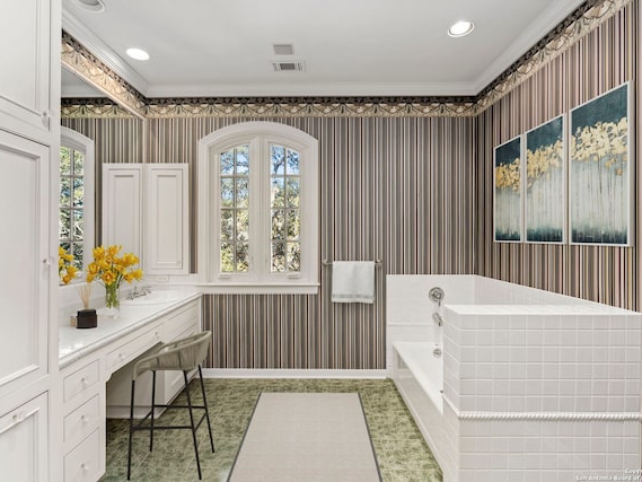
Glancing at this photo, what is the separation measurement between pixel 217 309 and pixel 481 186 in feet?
8.53

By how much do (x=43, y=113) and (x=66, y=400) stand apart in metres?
1.18

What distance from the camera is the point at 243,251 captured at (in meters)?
3.79

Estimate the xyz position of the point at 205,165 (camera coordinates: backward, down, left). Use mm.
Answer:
(-3708, -686, 1046)

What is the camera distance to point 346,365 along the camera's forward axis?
3.78 m

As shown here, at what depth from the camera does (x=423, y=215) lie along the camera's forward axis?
12.4ft

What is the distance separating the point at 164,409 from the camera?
3.01 m

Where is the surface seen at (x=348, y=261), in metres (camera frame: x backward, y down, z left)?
(-3.75, 0.18, -0.24)

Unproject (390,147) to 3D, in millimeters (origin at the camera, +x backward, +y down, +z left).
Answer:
(-3764, -853, -634)

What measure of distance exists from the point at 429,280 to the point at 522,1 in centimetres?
223

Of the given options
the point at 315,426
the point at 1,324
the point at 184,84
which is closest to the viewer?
the point at 1,324

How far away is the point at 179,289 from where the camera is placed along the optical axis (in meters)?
3.71

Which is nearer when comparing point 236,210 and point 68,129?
point 68,129

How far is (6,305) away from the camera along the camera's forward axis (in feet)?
4.28

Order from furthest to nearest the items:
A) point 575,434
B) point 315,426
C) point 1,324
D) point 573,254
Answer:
point 315,426, point 573,254, point 575,434, point 1,324

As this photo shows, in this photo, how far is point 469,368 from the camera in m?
1.89

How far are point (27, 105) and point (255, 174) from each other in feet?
7.94

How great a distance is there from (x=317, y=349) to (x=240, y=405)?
896 millimetres

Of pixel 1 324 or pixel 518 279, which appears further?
pixel 518 279

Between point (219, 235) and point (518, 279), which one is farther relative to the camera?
point (219, 235)

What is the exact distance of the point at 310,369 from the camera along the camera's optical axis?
377cm

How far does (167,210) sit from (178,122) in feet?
2.66

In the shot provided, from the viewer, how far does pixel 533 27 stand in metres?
2.69
